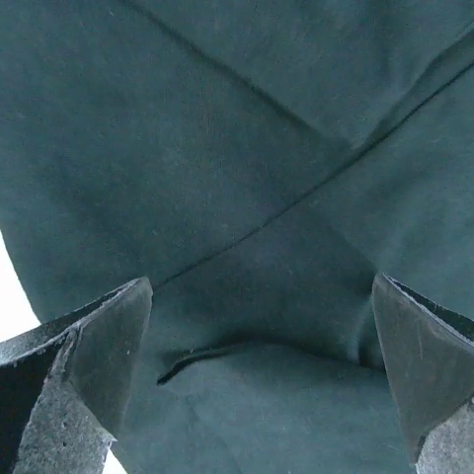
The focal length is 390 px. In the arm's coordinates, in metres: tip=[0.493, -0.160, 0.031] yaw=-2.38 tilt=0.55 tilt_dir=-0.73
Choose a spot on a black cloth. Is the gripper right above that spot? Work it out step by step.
Black cloth: pixel (257, 155)
Where the gripper would land: (261, 274)
Error right in the image ≈ -0.001 m
Error up in the image ≈ 0.048 m
Image right, in the arm's axes = (cos(yaw), sin(yaw)) = (cos(-2.38), sin(-2.38)) = (-0.724, -0.690)
Image up, in the arm's axes = (-sin(yaw), cos(yaw)) = (0.690, -0.724)
Move = error right × image right + error up × image up = -0.001 × (-0.724, -0.690) + 0.048 × (0.690, -0.724) = (0.034, -0.034) m
Goal = tip + move = (0.493, -0.160) + (0.034, -0.034) = (0.527, -0.194) m
Length of the move = √(0.034² + (-0.034)²) = 0.048 m
Lined up (within 0.02 m)? 0.048 ≥ 0.02, so no
